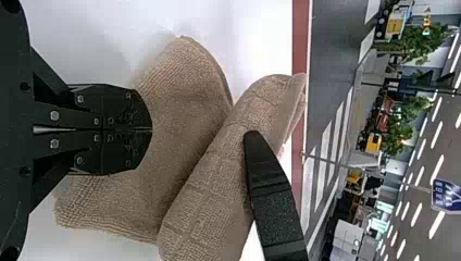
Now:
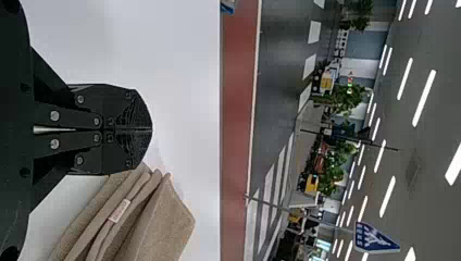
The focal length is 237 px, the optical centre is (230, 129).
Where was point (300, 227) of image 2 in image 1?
[360, 188]
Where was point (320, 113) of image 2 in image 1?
[384, 64]
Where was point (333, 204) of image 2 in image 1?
[397, 166]
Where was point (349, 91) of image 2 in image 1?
[426, 32]
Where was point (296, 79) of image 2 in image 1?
[356, 25]
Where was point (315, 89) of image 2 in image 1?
[380, 35]
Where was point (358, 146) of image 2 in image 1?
[433, 99]
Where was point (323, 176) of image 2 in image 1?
[387, 135]
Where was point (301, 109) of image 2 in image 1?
[362, 59]
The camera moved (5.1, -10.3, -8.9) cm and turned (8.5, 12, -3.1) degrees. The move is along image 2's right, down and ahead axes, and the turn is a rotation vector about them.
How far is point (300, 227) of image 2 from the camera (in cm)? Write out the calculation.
Same point in image 1: (360, 188)
Lens distortion: small
With the camera's turn undone = (360, 188) rotated by (-8.5, -12, 3.1) degrees = (302, 226)
Parallax in x = 302 - 300 = 2 px, too small to triangulate
Estimated depth ≈ 834.0 cm
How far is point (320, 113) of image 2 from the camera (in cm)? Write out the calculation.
Same point in image 1: (384, 64)
Lens distortion: small
With the camera's turn undone = (384, 64) rotated by (-8.5, -12, 3.1) degrees = (320, 111)
Parallax in y = 111 - 113 = -2 px, too small to triangulate
Estimated depth ≈ 994.8 cm
